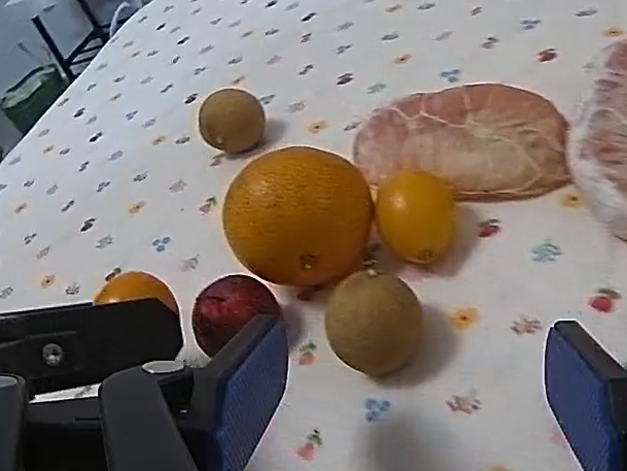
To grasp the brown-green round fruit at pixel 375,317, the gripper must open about 2.4 cm.
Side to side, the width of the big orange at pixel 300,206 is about 4.3 cm.
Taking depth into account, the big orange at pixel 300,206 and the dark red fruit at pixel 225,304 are 3.4 cm apart.
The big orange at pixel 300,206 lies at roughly 20.8 cm from the camera.
